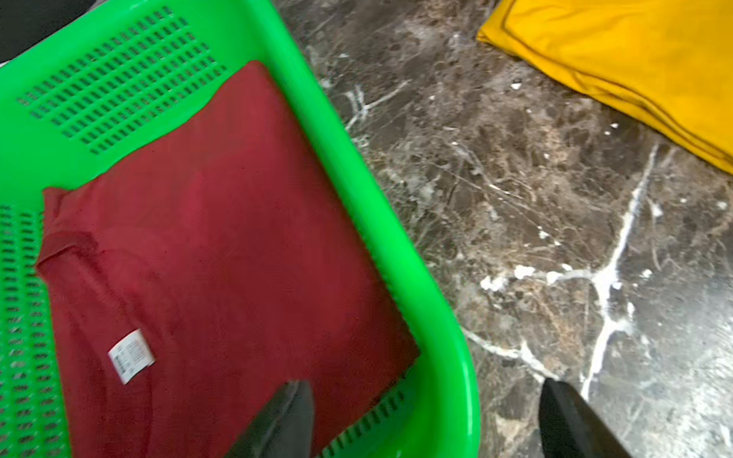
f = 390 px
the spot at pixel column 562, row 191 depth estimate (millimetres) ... 267
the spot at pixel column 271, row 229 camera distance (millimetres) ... 306
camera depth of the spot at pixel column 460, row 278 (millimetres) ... 275
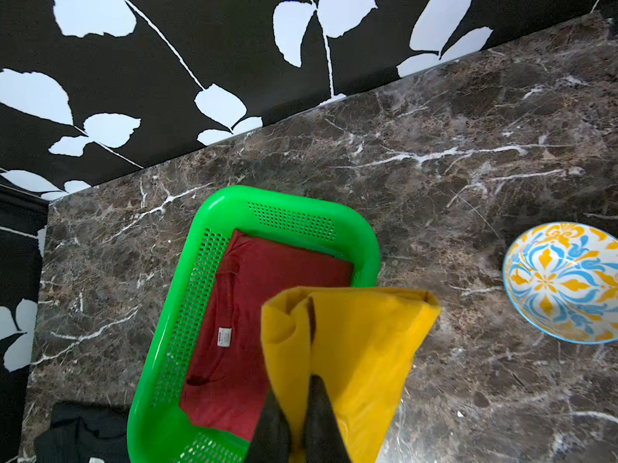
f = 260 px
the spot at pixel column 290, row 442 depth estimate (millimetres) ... 69
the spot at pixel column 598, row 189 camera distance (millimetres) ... 357
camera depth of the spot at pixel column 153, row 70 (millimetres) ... 371
